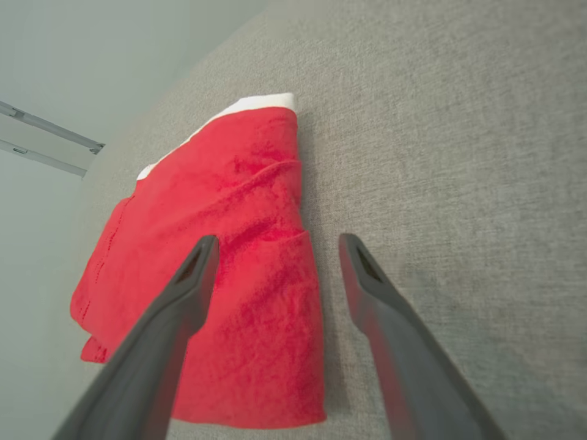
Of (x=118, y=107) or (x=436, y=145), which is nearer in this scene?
(x=436, y=145)

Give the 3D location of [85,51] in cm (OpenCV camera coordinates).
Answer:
(-51.9, -42.4, 69.8)

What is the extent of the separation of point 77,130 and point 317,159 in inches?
47.87

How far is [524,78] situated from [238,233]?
0.139 meters

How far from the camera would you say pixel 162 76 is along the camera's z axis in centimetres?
76.7

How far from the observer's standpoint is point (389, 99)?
16.3 centimetres

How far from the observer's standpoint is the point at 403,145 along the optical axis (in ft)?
0.494

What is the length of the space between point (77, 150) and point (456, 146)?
130.5 centimetres

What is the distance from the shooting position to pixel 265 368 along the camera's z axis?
0.402ft

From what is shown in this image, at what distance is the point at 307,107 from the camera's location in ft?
0.649

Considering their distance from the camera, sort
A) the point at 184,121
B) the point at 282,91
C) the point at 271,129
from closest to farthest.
1. the point at 271,129
2. the point at 282,91
3. the point at 184,121

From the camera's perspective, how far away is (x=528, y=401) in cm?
10.1

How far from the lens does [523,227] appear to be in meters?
0.114

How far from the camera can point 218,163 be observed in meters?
0.163

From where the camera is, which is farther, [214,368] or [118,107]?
[118,107]

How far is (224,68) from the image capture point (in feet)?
0.975

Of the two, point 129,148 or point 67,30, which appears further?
point 67,30

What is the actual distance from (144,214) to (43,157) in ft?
3.699

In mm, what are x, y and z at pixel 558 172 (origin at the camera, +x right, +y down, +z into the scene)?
(95, -17, 113)

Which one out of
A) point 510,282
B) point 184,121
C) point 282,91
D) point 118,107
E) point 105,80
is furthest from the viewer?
point 118,107

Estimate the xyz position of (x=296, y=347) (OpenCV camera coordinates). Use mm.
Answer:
(1, 52, 124)

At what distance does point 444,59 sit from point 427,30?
0.081 ft

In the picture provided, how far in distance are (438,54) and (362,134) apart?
2.08 inches
